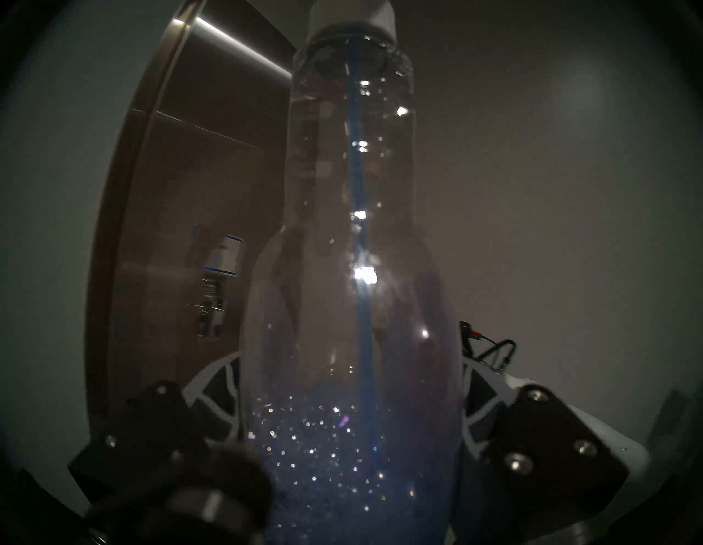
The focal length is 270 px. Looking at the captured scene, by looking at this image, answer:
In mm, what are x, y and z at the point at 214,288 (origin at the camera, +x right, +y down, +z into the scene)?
(-190, 20, 363)

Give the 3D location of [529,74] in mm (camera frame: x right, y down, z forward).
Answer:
(477, -533, 587)

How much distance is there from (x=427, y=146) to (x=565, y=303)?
0.520 metres

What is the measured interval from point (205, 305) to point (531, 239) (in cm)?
67.5

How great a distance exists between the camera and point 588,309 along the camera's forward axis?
0.527 meters

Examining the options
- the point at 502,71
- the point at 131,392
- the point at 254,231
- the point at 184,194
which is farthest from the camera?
the point at 502,71

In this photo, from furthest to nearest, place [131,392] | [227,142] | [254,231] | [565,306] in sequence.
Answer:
[565,306] → [254,231] → [227,142] → [131,392]

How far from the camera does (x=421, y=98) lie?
27.87 inches

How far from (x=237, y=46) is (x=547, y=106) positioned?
0.713m

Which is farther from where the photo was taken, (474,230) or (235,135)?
(474,230)

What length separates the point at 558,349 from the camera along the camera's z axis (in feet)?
1.795

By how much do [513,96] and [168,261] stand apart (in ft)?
2.763

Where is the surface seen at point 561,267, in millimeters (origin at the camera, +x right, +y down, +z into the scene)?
(481, -14, 557)

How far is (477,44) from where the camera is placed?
644 mm

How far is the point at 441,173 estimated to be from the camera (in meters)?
0.678

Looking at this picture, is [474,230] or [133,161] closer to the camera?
[133,161]

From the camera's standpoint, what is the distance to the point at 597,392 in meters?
0.500

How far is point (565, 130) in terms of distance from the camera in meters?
0.554

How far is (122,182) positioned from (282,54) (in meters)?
0.389

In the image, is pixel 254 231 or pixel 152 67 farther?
pixel 254 231

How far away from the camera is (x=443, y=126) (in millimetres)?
682

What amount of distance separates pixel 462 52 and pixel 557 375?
89.3 centimetres

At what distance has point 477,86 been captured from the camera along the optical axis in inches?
25.44
